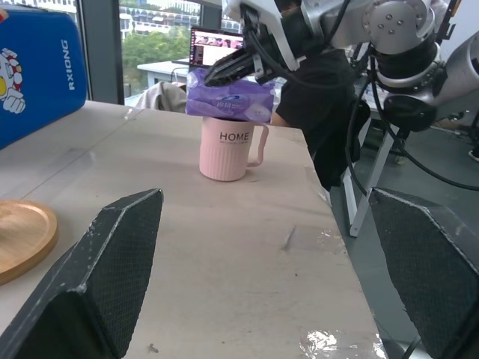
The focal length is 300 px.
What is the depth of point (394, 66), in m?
0.34
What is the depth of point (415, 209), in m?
0.08
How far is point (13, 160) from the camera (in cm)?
42.4
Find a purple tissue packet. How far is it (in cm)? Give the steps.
Location: (230, 98)
Edge pixels: (187, 90), (273, 101)
Size in pixels = sqrt((273 - 187)^2 + (101 - 90)^2) = 87 px
Physical size: about 11.0 cm
Distance from the camera = focal length * physical size / size in pixels = 300 * 11.0 / 87 = 37.9 cm
